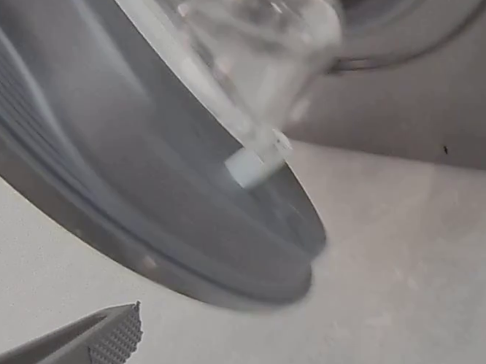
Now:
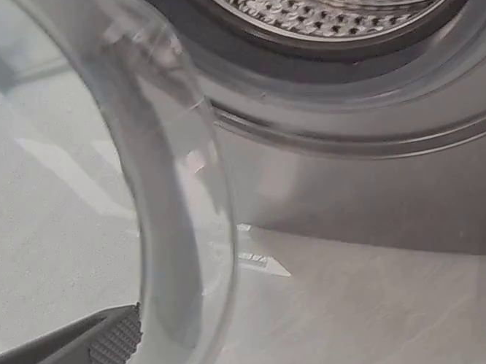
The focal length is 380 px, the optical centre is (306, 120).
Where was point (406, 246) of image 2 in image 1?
[377, 152]
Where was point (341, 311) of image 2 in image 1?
[321, 201]
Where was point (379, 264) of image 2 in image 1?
[355, 166]
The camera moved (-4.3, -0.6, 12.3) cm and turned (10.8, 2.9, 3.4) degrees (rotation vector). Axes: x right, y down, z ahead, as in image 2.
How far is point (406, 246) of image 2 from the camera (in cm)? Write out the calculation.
Match in image 1: (377, 152)
Lens distortion: too large to triangulate
Estimated depth ≈ 50.2 cm
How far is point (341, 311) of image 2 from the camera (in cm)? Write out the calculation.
Match in image 1: (321, 201)
Lens distortion: too large to triangulate
Estimated depth ≈ 49.8 cm
